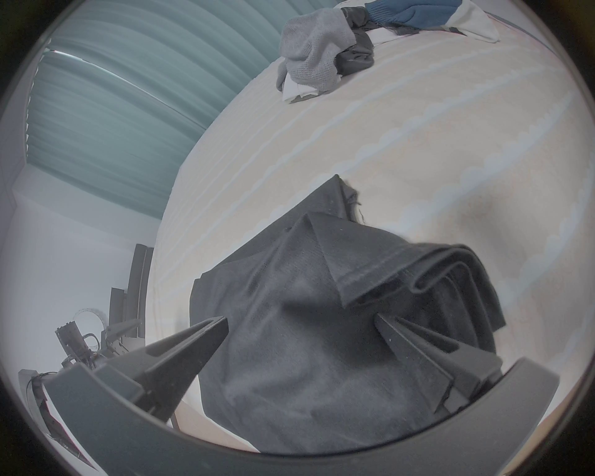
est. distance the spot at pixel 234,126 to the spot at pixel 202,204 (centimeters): 30
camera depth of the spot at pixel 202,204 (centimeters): 36
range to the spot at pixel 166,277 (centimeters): 43
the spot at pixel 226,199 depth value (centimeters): 28
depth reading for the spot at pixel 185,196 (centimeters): 55
